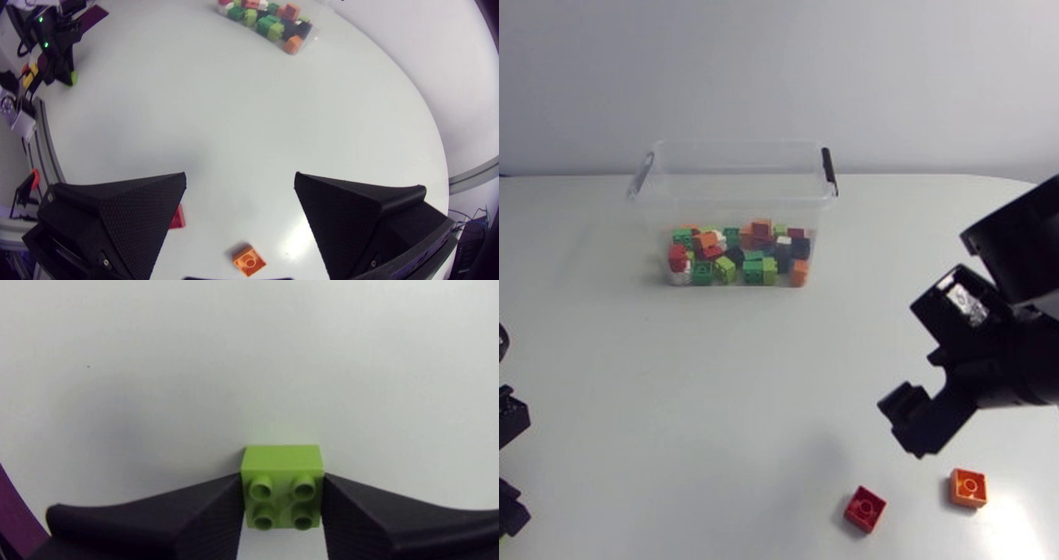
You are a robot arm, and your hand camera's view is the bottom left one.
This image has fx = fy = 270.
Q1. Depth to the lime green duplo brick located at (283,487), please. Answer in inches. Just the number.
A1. 4

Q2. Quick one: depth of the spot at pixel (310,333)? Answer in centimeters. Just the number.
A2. 10

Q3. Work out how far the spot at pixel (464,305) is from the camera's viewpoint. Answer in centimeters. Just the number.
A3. 8

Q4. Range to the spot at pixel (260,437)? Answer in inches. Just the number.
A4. 5

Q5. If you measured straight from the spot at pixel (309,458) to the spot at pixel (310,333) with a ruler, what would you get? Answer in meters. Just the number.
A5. 0.05

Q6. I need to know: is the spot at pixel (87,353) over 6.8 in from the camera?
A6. No.

